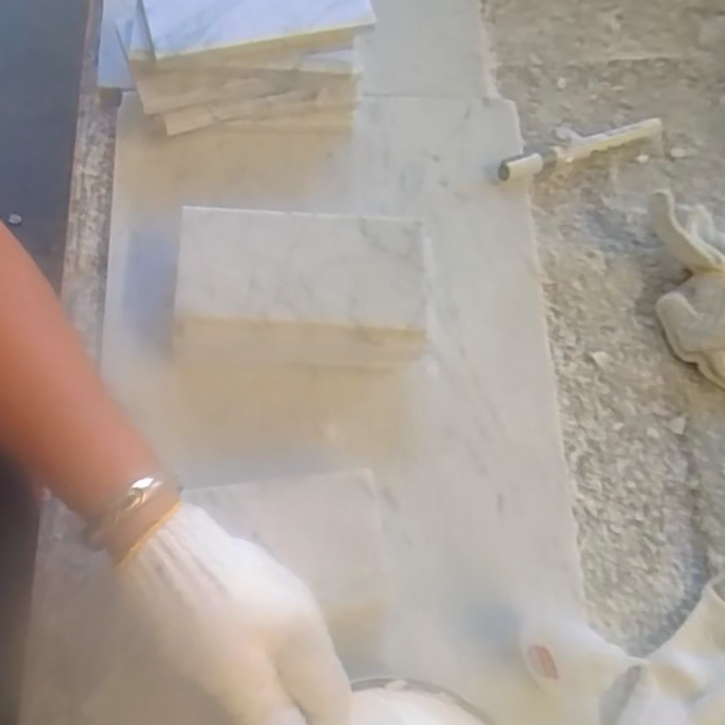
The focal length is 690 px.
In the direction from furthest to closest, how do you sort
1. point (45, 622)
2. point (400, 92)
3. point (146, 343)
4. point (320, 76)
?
point (400, 92) > point (320, 76) > point (146, 343) > point (45, 622)

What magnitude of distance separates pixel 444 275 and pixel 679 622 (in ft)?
0.87

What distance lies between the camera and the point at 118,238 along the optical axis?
1.506 ft

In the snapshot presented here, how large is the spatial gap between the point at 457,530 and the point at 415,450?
5.7 centimetres

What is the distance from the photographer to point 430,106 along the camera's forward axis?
21.68 inches

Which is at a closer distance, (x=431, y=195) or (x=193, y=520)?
(x=193, y=520)

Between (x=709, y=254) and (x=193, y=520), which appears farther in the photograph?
(x=709, y=254)

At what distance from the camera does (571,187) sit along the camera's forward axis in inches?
22.06

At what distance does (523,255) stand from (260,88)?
218 mm

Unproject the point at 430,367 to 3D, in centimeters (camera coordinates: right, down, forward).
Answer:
(4.0, 0.5, 47.1)

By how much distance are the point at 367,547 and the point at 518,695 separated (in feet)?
0.42

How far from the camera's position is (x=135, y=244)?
0.46 meters

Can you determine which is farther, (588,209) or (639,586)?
(588,209)

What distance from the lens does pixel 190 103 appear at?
46.7cm

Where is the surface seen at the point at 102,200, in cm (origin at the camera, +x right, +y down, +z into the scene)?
(-18.9, -11.5, 47.9)

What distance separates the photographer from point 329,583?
1.242 feet

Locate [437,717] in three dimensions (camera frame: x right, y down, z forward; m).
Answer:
(0.038, 0.188, 0.360)

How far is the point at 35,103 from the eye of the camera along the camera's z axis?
1355 millimetres

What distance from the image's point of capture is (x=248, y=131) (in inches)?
19.93

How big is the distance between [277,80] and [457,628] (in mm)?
377

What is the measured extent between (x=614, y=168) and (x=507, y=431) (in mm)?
234

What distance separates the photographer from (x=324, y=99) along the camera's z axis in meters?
0.51

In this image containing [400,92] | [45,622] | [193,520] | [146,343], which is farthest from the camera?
[400,92]
